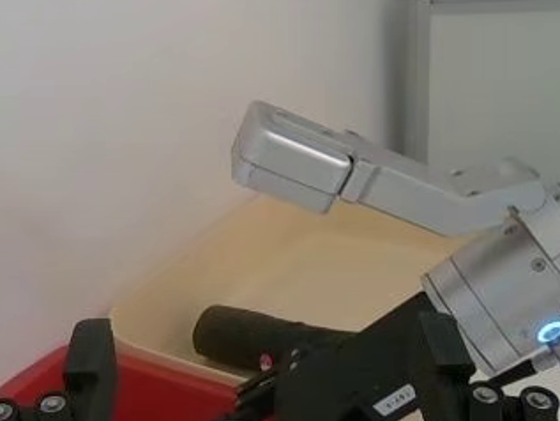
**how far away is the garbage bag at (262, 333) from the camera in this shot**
About 52.8 cm.

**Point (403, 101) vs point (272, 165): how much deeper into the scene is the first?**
About 85.2 cm.

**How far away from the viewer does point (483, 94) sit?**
About 95.9 cm.

